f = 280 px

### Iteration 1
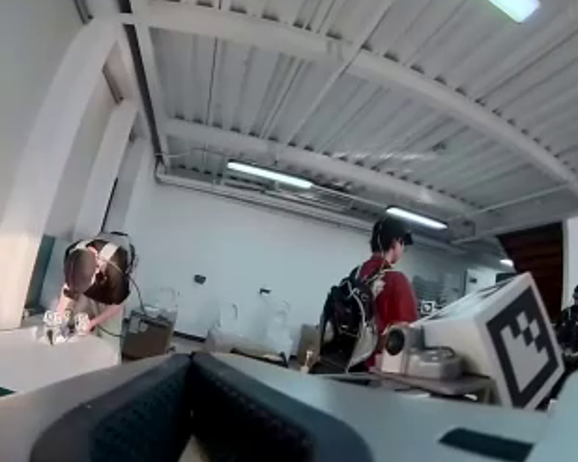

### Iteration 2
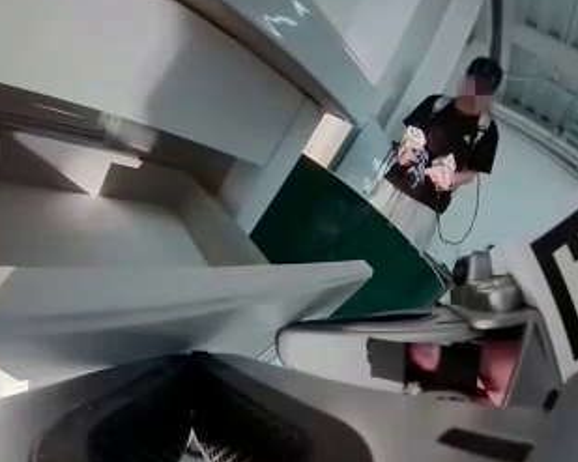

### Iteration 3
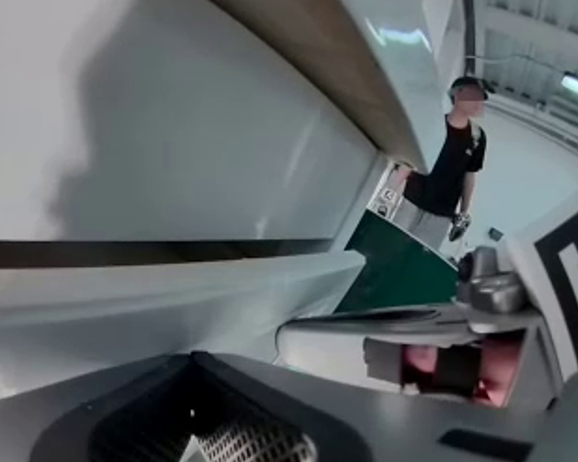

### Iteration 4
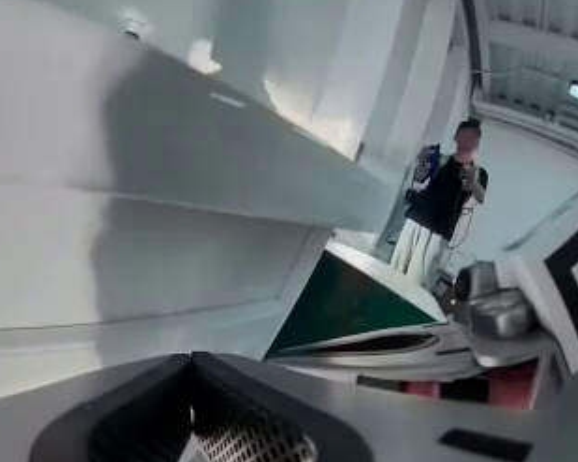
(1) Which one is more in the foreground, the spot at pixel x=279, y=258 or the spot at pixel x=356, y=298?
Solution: spot at pixel x=279, y=258
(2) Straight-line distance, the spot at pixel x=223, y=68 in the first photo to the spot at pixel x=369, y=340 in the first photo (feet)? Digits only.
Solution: 7.3
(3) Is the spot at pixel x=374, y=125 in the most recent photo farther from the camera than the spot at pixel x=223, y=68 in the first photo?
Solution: no
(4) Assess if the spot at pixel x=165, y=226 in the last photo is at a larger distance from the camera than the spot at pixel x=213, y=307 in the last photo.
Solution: no
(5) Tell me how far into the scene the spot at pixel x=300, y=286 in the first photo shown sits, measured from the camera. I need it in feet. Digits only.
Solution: 14.1
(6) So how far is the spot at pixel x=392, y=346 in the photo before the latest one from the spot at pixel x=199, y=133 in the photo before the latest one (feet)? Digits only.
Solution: 0.4
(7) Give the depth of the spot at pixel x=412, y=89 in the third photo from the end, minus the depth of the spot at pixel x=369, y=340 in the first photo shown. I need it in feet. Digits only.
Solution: 2.0
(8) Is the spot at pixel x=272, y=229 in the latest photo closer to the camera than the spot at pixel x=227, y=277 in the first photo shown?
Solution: yes
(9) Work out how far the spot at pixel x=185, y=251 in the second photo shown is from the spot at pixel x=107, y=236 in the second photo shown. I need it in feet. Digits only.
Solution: 0.3
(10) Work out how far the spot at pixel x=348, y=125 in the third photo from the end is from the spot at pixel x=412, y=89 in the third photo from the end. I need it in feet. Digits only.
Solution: 3.2
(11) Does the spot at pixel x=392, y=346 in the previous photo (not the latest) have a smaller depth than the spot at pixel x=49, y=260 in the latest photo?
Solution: no
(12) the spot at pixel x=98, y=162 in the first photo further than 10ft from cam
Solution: no
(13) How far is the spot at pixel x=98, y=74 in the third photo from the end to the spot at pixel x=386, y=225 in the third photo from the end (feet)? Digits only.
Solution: 1.4
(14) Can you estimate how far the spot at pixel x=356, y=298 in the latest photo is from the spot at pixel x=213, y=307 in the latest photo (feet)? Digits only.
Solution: 0.9
